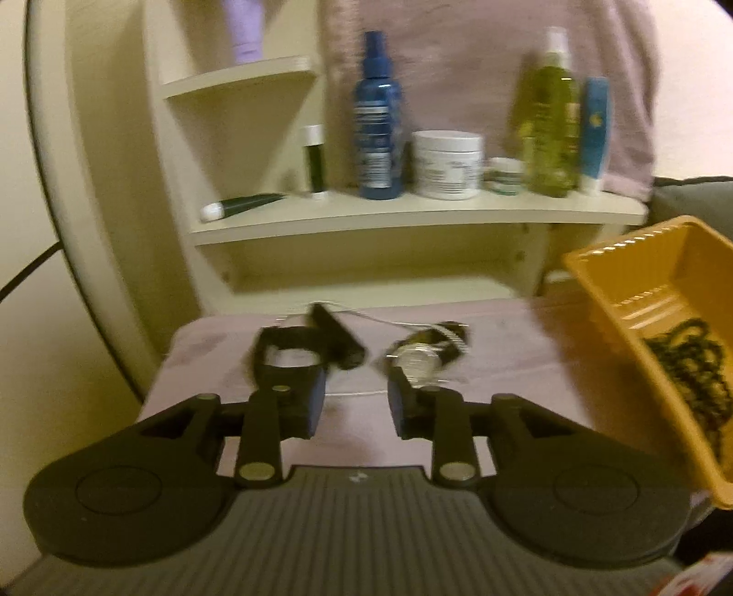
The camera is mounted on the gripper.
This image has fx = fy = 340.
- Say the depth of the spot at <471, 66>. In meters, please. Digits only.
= 0.260
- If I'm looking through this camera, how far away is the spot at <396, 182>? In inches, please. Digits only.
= 11.0
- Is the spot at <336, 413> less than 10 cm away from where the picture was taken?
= no
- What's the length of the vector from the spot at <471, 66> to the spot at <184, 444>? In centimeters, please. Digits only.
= 34.4
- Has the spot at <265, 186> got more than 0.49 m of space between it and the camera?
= no
